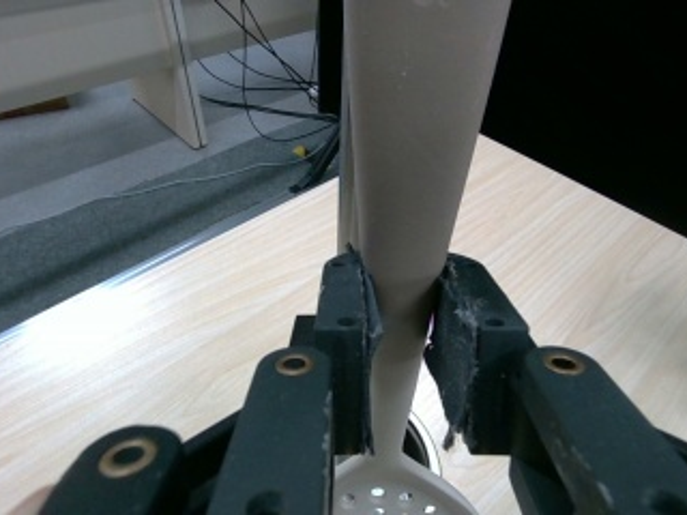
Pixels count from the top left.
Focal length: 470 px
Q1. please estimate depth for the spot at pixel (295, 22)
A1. Around 1.851 m.

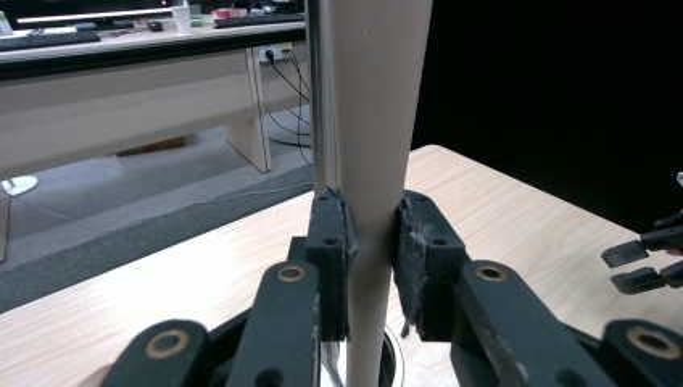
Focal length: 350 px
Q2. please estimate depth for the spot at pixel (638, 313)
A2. Around 0.424 m.

